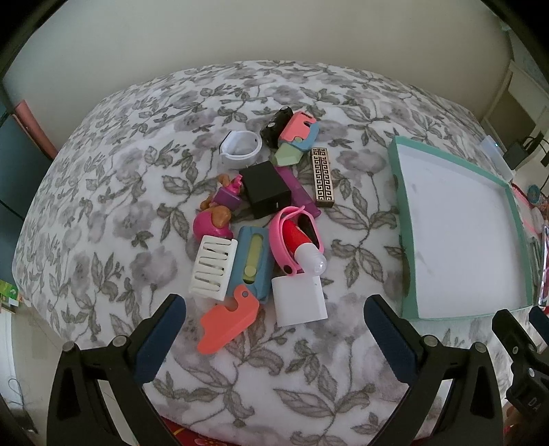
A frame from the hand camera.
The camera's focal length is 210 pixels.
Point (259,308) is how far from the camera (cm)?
About 19.0 cm.

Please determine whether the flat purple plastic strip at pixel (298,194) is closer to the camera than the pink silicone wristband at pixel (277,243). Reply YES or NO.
NO

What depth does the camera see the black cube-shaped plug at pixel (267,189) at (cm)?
Roughly 20.6 cm from the viewpoint.

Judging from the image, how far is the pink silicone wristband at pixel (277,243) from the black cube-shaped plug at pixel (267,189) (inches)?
Looks like 2.5 in.

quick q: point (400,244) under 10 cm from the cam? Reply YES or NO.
NO

